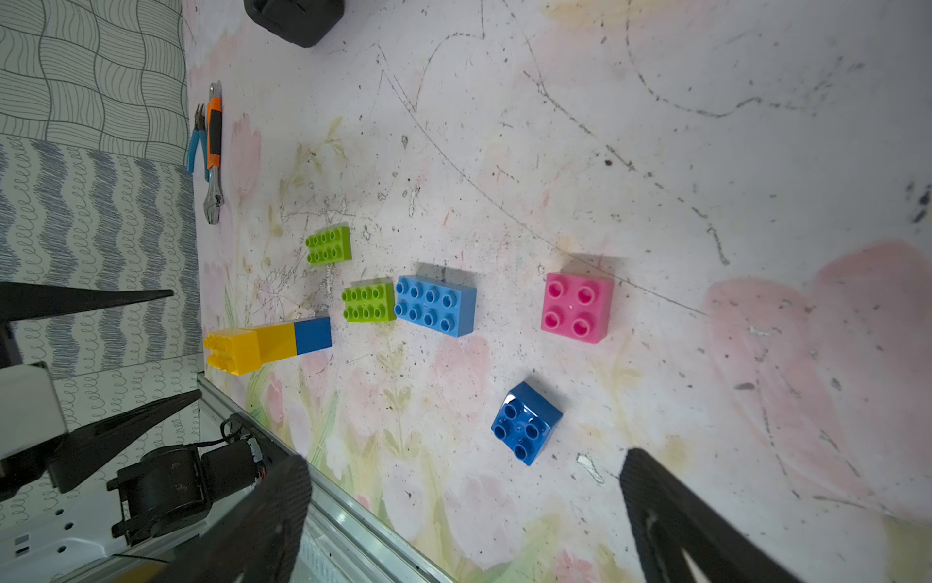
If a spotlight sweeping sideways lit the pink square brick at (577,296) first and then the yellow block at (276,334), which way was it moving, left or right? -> left
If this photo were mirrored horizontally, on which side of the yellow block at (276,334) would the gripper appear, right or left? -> left
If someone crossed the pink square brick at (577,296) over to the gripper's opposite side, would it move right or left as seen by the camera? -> left
